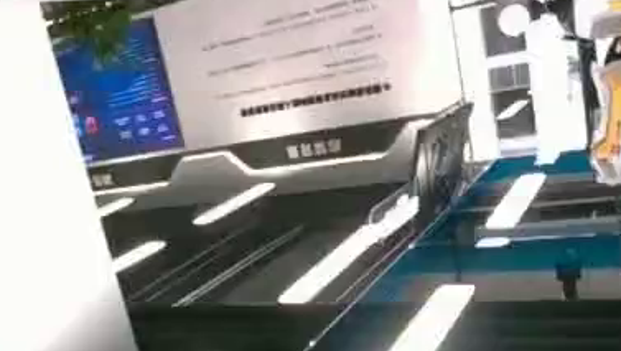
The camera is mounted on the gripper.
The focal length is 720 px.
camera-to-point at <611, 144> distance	1.81 meters
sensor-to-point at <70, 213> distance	3.83 meters
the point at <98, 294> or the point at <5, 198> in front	The point at <5, 198>
